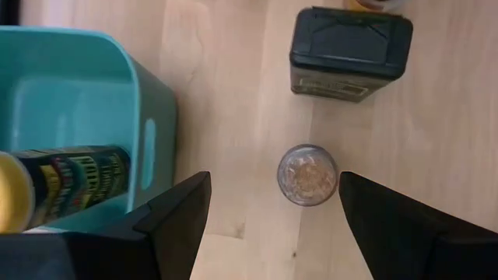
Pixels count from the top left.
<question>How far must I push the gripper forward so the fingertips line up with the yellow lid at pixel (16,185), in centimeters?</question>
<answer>I'd say 1.8 cm.</answer>
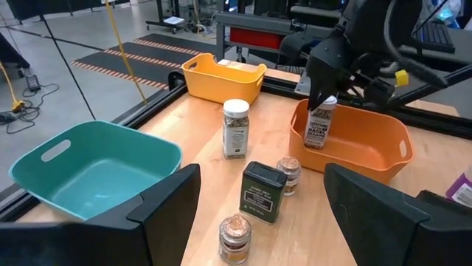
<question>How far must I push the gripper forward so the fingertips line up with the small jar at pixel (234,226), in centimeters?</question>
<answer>I'd say 13.4 cm.</answer>
